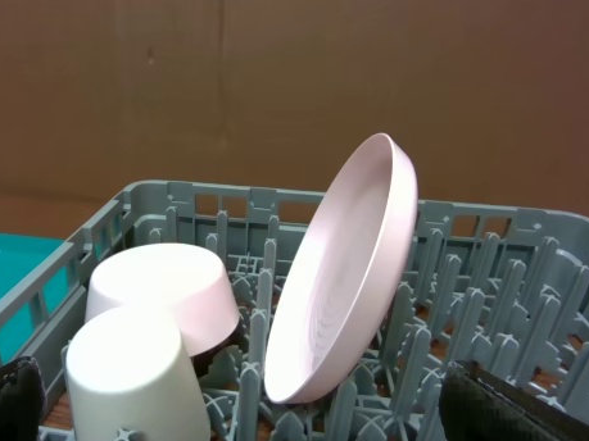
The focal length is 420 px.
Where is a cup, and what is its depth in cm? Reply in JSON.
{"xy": [134, 390], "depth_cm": 19.0}
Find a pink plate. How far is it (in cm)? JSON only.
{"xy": [350, 258], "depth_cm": 31.2}
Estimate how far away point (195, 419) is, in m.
0.23
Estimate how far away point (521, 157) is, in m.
0.53
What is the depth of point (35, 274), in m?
0.29
